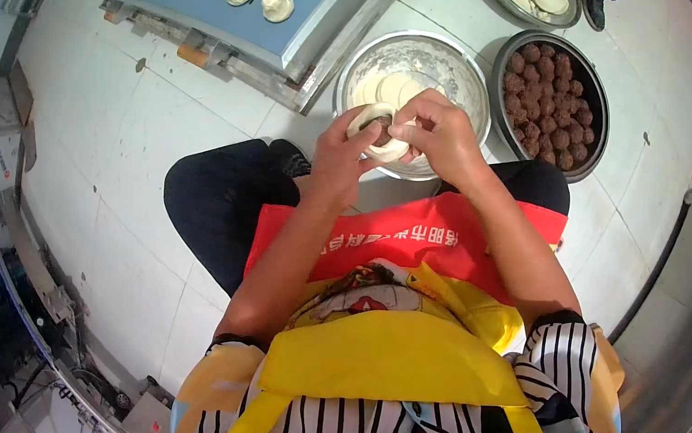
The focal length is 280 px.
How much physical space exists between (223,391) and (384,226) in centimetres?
34.1

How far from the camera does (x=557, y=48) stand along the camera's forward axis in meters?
0.530

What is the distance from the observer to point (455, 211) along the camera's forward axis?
1.475 ft

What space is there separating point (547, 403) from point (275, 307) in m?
0.292

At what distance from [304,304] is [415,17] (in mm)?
806

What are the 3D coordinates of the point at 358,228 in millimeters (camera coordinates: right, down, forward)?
(20, 19, 442)

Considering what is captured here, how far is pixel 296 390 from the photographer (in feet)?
0.603

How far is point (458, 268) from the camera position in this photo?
407mm

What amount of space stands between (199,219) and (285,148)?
444 millimetres

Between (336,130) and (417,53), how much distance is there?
1.713ft

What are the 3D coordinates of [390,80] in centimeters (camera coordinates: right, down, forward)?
(11.1, -35.4, 66.5)

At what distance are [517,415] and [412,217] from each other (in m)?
0.359

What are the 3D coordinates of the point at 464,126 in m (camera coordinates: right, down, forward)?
(0.121, -0.094, 0.260)

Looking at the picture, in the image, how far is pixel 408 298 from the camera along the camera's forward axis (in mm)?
377

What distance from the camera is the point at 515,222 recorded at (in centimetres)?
26.6

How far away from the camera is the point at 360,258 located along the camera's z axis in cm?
51.1

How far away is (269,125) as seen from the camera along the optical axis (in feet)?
2.524

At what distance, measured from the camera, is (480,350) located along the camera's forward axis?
0.755 ft
